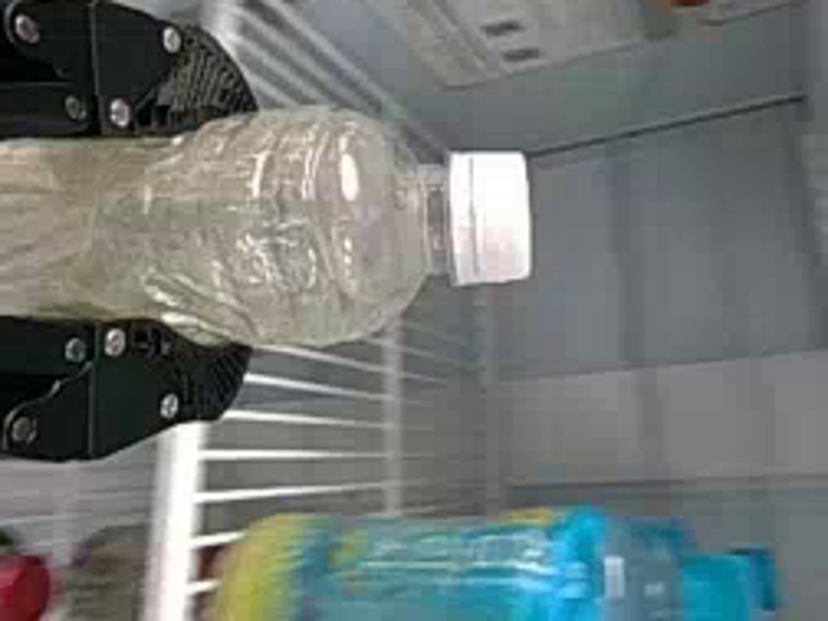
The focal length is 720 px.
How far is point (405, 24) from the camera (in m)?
0.44
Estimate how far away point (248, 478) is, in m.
0.33
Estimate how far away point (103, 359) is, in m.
0.13
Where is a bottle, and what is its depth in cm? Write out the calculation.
Location: (257, 231)
Edge pixels: (210, 123), (210, 340)
Size in the image = 340 − 123 = 217 px
True size ≈ 4.6 cm
Depth = focal length × true size / size in the image = 720 × 4.6 / 217 = 15.3 cm
